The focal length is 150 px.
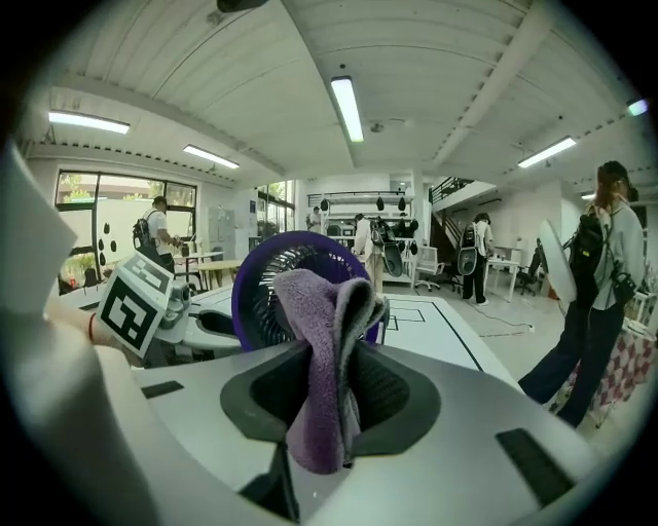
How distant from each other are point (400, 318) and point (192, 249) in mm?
4913

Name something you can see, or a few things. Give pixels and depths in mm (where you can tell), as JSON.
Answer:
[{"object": "fan", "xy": [269, 291]}, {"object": "cloth", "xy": [326, 350], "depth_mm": 83}]

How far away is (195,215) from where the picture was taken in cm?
327.9

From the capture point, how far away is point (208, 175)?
3.160m

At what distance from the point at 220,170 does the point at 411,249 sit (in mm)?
4955

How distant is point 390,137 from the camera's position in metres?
2.228

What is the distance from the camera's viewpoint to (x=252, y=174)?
3.683m

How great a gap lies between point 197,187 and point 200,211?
66.9 cm

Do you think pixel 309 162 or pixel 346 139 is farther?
pixel 309 162

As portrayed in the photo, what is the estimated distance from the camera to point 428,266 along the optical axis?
8.811 feet

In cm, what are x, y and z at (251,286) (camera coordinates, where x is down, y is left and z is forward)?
(2.4, 8.8, 15.5)

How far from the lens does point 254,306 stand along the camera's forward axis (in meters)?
0.159

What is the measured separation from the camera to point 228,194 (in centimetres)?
389.3

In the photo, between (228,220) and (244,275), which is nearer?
(244,275)

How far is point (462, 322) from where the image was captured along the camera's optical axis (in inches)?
12.06

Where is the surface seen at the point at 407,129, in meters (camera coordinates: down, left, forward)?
(-2.245, -1.247, 1.951)

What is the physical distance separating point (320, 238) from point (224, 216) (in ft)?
15.864

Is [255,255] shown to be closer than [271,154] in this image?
Yes
